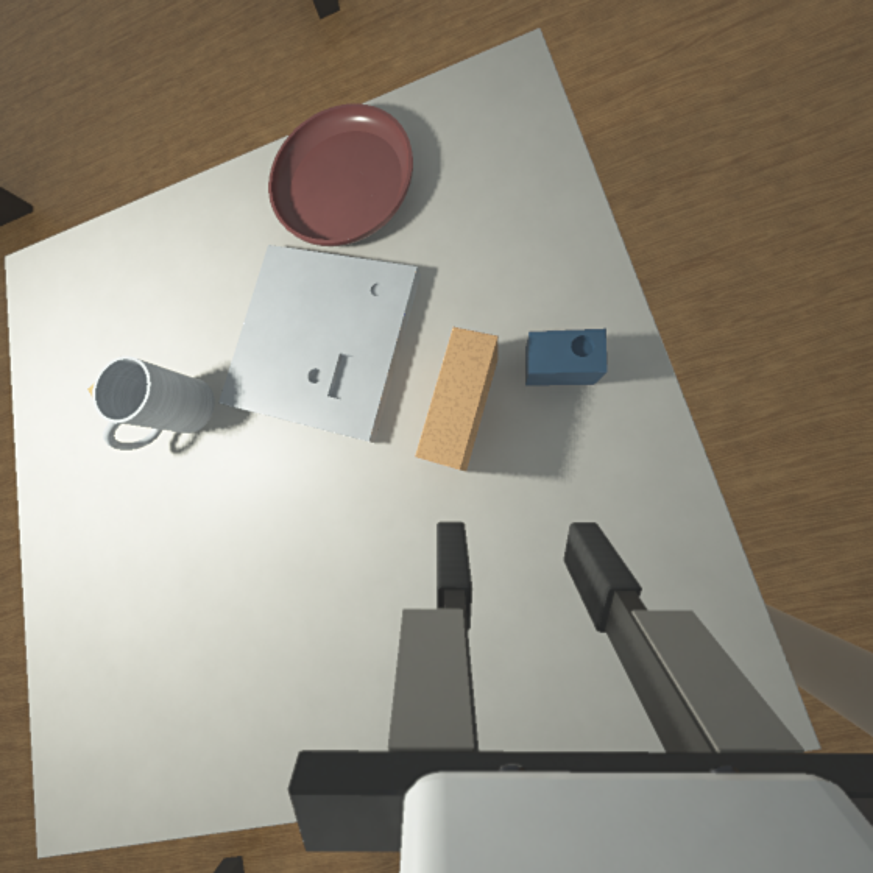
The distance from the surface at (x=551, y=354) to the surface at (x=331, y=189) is 365 millimetres.
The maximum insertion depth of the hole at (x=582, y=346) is 8 millimetres.
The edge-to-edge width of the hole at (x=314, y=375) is 19 millimetres.
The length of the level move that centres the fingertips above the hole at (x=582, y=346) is 170 millimetres.
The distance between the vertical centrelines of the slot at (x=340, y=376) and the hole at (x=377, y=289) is 112 millimetres.
